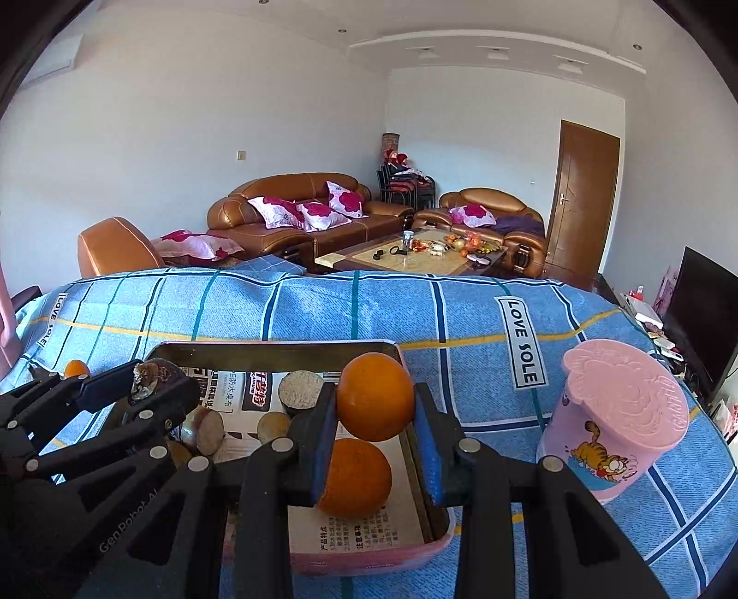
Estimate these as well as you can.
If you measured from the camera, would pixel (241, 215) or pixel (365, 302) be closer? That's pixel (365, 302).
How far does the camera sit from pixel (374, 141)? 359.1 centimeters, roughly.
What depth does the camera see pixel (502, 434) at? Maybe 18.7 centimeters.
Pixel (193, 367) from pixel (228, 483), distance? It's about 18.3 centimeters.
